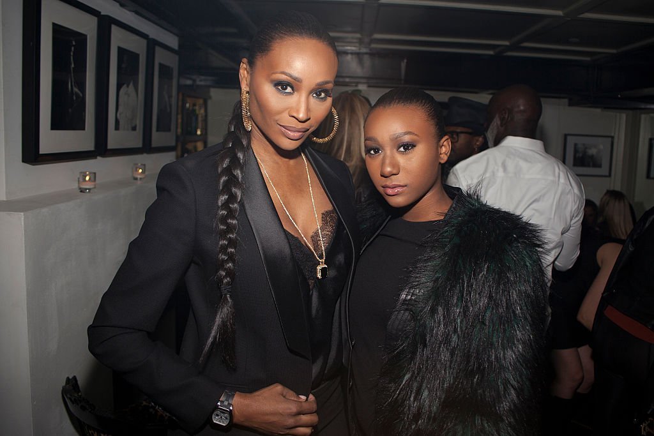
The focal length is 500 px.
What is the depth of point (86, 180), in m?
2.18
